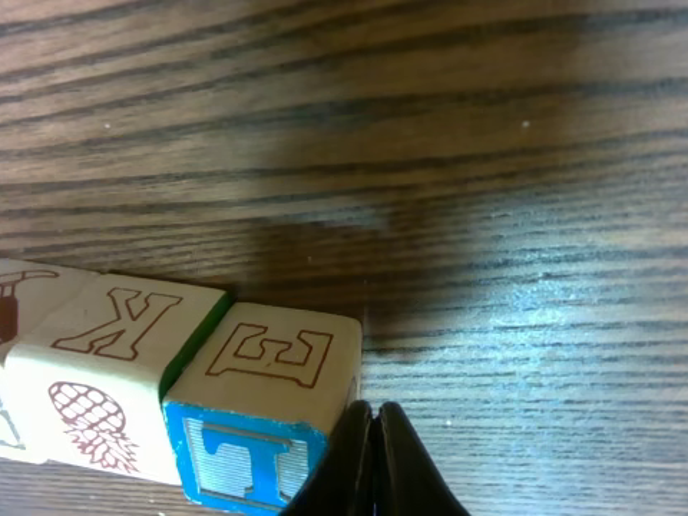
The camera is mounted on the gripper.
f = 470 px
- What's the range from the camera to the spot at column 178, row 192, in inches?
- Roughly 3.8 inches from the viewpoint.
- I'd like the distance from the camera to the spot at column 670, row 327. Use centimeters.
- The depth is 8.7 centimeters.
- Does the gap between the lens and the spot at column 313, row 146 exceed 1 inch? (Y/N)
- Y.
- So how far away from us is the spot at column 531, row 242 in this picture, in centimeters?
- About 8.5 centimeters.
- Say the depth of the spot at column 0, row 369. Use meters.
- 0.089 meters or so.
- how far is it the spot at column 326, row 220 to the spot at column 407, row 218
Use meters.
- 0.016 meters
